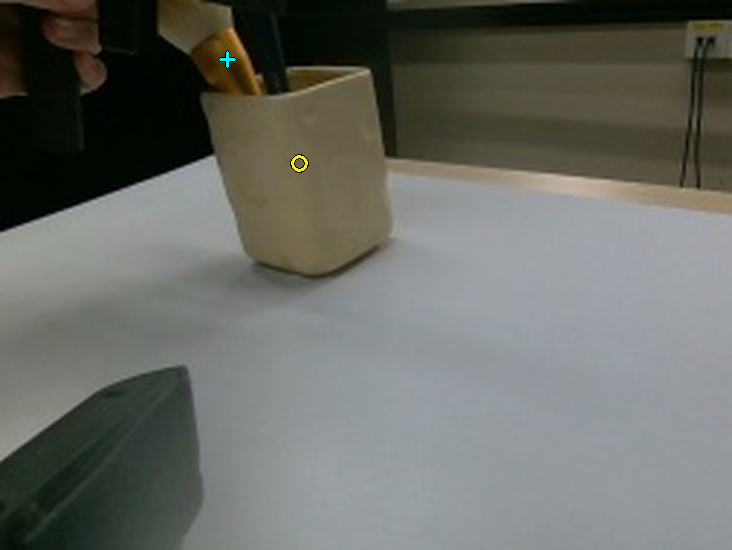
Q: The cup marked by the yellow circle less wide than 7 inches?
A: yes
